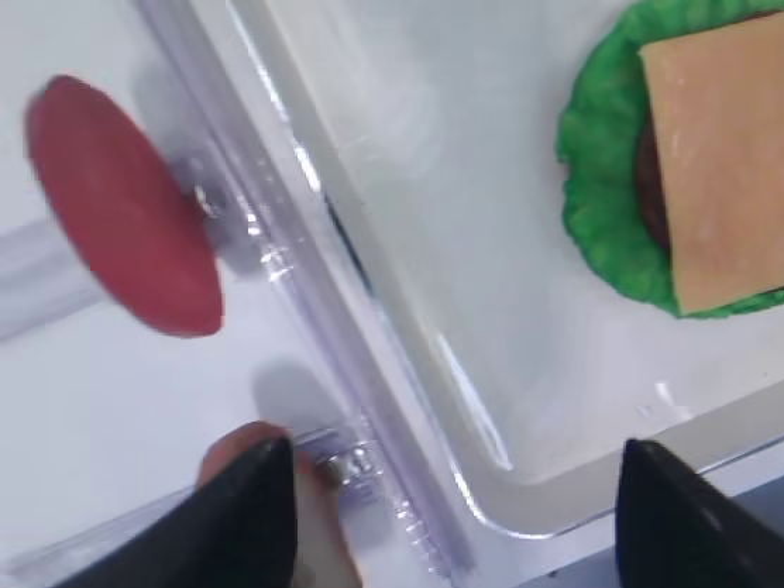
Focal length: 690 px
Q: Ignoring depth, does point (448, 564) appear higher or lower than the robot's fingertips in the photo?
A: lower
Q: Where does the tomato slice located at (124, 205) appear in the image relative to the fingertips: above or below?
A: above
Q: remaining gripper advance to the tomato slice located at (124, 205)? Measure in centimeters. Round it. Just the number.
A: 8
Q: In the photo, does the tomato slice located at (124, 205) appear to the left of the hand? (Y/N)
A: Y
